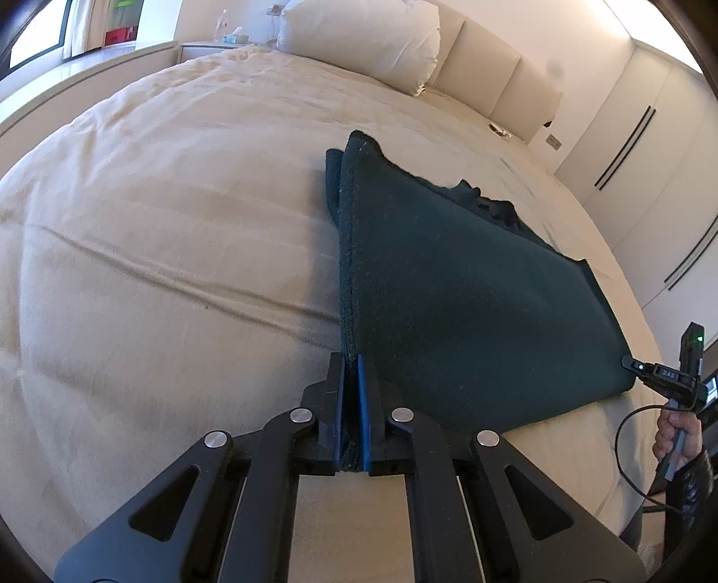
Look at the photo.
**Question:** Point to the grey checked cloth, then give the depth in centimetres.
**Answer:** I don't see a grey checked cloth.

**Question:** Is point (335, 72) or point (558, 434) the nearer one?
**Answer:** That would be point (558, 434).

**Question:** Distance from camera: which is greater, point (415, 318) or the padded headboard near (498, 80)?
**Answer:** It would be the padded headboard near (498, 80).

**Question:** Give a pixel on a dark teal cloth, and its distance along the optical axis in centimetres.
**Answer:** (457, 287), 21 centimeters

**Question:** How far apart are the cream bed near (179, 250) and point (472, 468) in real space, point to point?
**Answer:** 18 centimeters or so.

